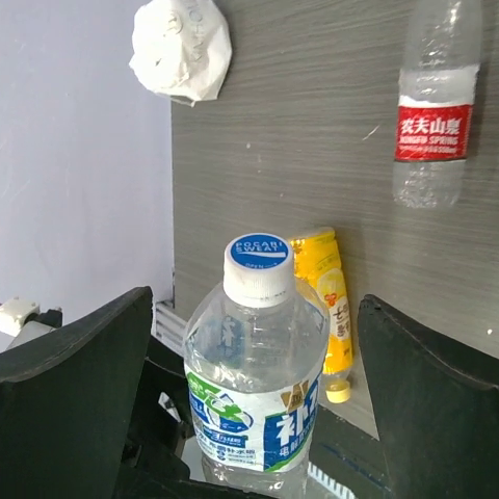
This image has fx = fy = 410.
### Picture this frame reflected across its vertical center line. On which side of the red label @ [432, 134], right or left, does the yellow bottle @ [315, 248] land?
right

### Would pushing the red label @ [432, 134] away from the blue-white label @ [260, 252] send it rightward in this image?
yes

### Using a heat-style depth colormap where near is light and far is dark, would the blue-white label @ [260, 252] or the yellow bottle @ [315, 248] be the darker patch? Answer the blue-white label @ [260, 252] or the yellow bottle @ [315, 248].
the yellow bottle

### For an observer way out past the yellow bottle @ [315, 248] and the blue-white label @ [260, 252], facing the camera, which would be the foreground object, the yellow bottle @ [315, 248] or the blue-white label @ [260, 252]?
the yellow bottle

